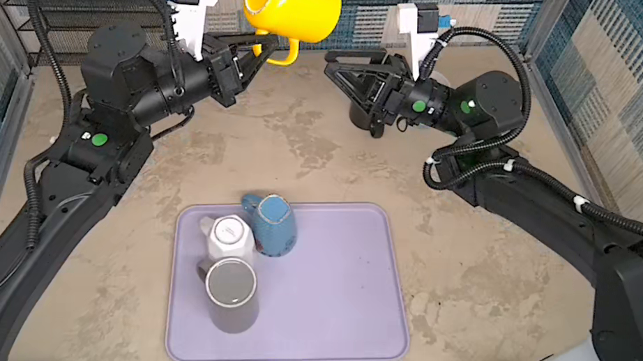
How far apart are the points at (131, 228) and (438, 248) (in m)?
0.550
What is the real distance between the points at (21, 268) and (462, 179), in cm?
48.5
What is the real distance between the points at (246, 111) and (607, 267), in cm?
76.4
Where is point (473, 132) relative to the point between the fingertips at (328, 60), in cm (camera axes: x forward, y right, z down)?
-4.7, 16.8, 8.9
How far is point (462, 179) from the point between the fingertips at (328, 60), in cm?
21.8
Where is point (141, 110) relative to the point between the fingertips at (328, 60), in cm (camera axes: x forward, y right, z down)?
-10.8, -21.5, 6.2
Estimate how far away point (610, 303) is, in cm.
46.1
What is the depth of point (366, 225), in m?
0.955
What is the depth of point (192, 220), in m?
0.955
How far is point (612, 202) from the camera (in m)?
1.008
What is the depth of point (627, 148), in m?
0.962
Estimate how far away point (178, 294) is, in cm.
88.0
